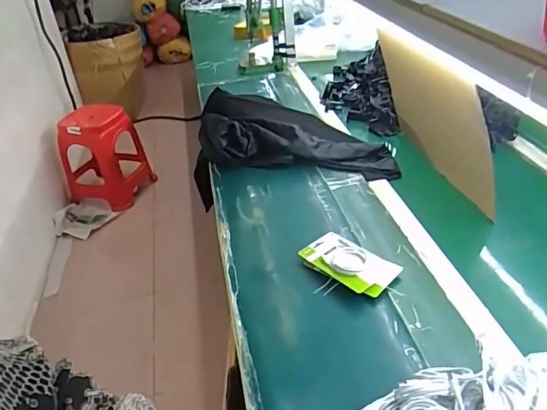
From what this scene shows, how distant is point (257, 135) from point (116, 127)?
1242 mm

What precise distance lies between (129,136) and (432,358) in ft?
6.613

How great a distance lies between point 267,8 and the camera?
1.947m

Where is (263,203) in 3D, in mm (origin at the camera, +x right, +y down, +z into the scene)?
(-25, -3, 1190)

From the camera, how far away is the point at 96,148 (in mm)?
2326

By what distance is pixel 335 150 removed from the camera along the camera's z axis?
1288 mm

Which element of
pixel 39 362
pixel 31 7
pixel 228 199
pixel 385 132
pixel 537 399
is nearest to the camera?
pixel 39 362

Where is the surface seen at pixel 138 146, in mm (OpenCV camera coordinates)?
(-750, -325, 2543)

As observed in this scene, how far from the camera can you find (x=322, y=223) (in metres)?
1.067

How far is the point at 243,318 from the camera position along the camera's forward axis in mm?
865

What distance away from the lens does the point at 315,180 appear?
4.056 feet

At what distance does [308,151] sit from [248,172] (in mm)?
182

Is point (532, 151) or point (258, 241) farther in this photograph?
point (532, 151)

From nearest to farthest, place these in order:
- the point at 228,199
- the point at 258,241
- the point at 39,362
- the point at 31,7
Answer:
the point at 39,362
the point at 258,241
the point at 228,199
the point at 31,7

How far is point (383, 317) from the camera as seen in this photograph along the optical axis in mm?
827

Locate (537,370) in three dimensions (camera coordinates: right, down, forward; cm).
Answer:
(35.1, 22.1, 61.1)

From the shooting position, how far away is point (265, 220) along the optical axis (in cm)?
111.3

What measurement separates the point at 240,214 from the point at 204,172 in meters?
0.302

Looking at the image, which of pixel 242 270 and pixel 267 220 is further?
pixel 267 220

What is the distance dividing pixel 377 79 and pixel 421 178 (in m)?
0.487

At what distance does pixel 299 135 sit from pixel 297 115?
78mm

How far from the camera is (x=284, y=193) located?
124.1 cm

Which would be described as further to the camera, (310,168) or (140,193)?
(140,193)
